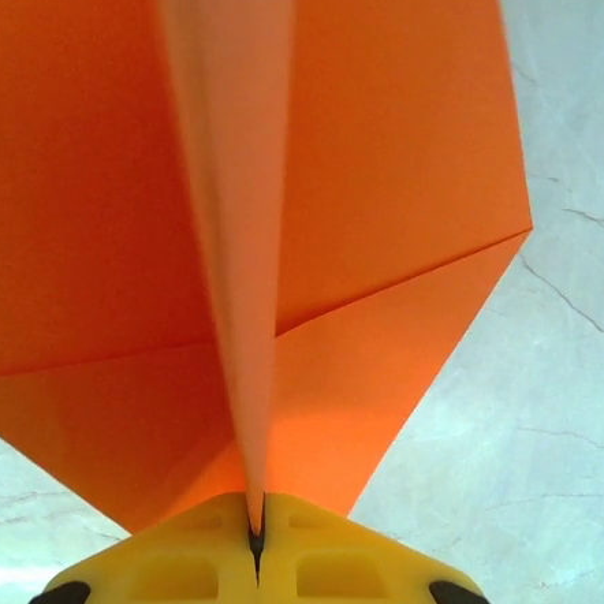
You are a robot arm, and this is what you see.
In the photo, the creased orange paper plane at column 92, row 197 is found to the left of the gripper.
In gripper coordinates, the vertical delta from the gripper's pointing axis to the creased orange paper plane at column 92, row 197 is 5.3 cm up.
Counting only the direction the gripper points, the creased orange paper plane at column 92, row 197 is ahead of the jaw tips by 1.6 cm.
